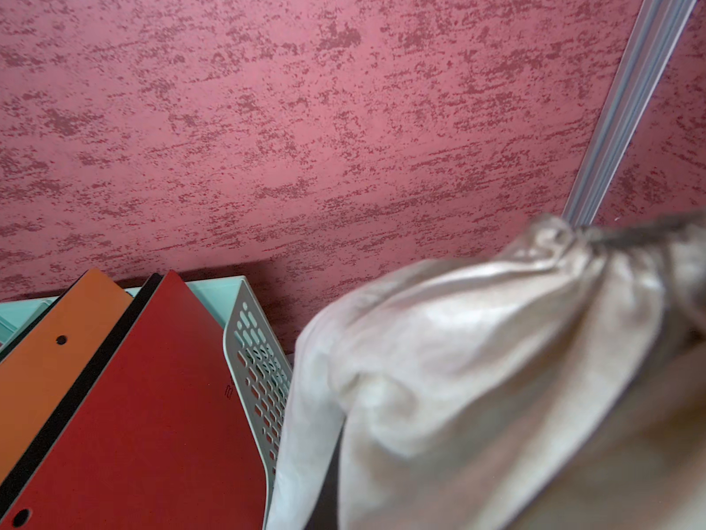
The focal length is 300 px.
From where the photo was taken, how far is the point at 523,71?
345 millimetres

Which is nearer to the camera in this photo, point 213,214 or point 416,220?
point 213,214

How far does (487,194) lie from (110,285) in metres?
0.507

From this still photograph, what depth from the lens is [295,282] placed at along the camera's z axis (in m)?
0.490

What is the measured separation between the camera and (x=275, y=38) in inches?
11.09

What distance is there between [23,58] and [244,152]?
0.185 meters

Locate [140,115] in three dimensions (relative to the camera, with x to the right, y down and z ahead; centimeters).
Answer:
(-21.3, -14.0, 30.4)

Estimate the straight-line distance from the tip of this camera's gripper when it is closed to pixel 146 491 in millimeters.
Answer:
270

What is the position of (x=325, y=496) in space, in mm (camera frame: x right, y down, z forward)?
(-6, 46, 65)

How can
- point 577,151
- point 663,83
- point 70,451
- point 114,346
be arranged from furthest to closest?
1. point 577,151
2. point 663,83
3. point 114,346
4. point 70,451

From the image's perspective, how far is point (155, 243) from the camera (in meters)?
0.399

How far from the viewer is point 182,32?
26.7cm

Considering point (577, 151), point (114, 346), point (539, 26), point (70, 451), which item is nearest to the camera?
point (70, 451)

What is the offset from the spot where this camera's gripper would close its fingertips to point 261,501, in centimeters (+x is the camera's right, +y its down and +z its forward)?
(-12.5, 24.4, 30.9)

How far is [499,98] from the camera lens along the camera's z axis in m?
0.360

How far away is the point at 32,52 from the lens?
0.260m

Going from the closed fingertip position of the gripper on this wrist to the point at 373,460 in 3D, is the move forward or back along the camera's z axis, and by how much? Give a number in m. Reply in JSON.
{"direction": "back", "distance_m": 0.025}

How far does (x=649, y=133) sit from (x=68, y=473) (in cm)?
67.1

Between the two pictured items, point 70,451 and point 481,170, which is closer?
point 70,451

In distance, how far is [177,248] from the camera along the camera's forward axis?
1.345 feet

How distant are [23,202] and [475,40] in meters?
0.524

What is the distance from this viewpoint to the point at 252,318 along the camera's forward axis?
359 millimetres

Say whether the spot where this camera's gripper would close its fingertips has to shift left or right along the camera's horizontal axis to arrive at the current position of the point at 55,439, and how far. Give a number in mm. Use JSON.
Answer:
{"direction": "left", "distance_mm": 200}

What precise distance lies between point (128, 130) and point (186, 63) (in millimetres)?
92

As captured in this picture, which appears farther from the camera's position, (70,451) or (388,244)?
(388,244)

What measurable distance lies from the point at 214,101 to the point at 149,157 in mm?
95

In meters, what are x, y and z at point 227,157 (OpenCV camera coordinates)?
(-0.144, -0.116, 0.344)
